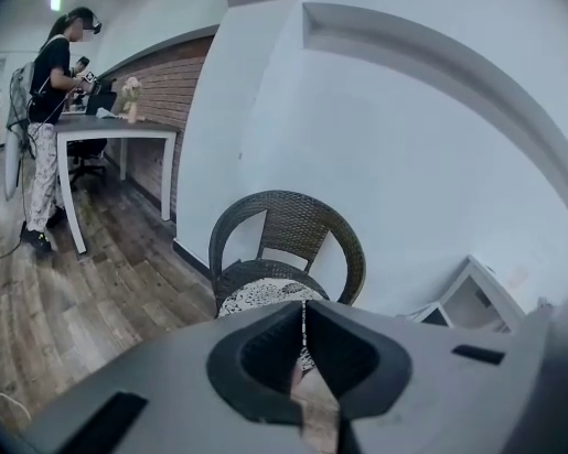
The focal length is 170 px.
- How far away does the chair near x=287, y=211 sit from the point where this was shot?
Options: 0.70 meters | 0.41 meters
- 0.70 meters
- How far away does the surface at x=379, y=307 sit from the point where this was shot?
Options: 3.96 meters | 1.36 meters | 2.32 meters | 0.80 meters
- 0.80 meters
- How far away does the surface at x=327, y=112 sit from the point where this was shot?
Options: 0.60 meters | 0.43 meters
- 0.60 meters
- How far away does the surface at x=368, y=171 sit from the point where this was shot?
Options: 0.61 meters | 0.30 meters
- 0.61 meters
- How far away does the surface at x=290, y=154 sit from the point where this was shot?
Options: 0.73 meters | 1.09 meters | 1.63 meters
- 0.73 meters
